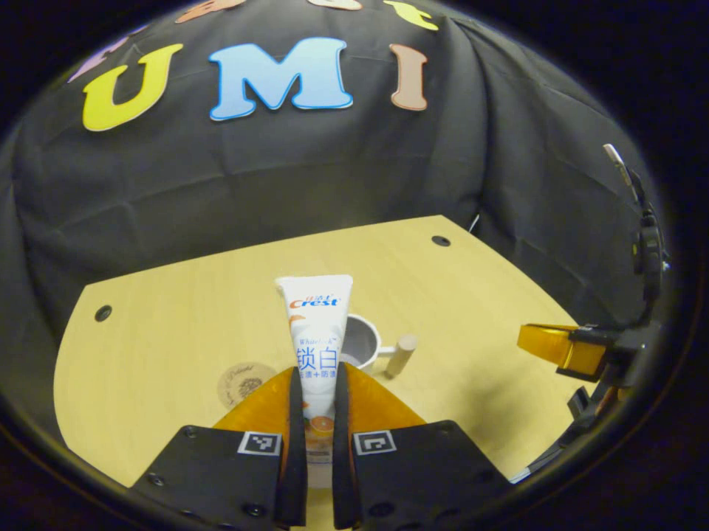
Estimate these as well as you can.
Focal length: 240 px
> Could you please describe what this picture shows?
A wide-angle camera view shows a gripper with orange and black fingers above a light wooden table, with a tube of toothpaste between its fingers, a mug behind it, and colourful letters on a black cloth backdrop.
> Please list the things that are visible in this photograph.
The photograph shows a toothpaste tube, a white mug, a round brown coaster, a wooden table, colourful letters, a black curtain and two robotic grippers.
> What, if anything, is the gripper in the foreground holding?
A white tube of Crest toothpaste.
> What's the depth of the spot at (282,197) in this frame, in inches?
24.7 in
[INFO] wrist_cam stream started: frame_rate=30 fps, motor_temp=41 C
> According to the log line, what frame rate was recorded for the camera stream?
30 fps.
